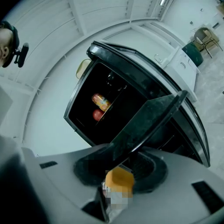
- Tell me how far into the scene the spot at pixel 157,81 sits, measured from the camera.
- 0.132 meters
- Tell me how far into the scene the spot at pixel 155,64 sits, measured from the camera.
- 0.326 meters
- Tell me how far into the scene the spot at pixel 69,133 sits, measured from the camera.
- 1.047 meters
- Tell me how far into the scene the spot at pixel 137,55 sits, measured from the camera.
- 0.343 meters
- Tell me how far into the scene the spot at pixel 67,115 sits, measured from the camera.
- 0.328 meters
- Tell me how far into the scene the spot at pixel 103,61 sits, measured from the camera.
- 0.214 meters
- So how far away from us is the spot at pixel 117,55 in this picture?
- 0.148 meters
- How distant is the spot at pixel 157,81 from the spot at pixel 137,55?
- 0.376 meters
